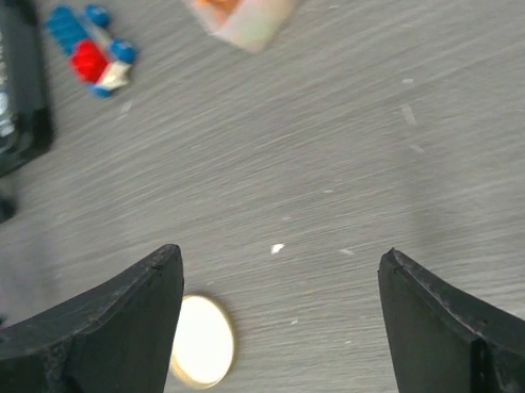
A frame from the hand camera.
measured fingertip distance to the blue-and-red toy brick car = 0.402 m
